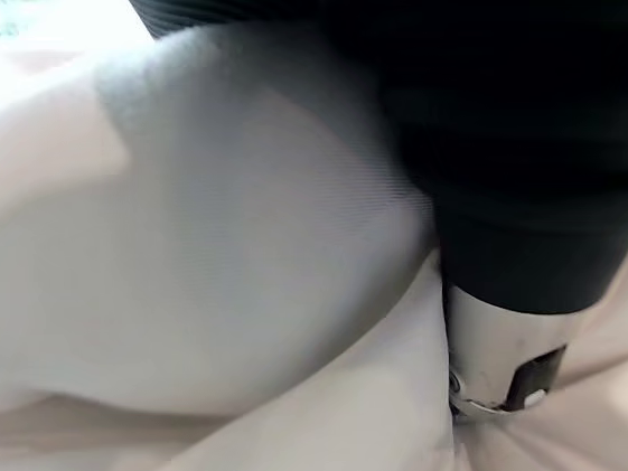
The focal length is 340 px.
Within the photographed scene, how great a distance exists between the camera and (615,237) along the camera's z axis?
7.7cm

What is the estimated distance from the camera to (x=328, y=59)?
86 millimetres

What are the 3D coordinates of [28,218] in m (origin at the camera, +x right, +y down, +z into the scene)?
(-0.067, -0.004, 0.082)

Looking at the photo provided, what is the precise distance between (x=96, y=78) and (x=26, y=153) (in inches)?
1.02

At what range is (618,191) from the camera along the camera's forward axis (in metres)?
0.076

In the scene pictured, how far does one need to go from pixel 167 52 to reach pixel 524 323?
0.410ft

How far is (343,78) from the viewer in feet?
0.304

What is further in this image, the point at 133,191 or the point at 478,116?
the point at 133,191

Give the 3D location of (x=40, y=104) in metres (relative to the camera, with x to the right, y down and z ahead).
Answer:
(-0.063, -0.030, 0.081)

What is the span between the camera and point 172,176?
99 mm

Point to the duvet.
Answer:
(181, 238)

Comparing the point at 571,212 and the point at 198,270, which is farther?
the point at 198,270

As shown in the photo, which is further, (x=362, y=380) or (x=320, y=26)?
(x=362, y=380)

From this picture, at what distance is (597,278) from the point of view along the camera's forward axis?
86mm

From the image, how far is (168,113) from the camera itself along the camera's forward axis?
9.4cm

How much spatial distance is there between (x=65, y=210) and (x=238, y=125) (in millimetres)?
47

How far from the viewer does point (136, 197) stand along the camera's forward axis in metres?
0.099

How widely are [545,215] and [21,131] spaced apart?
124mm
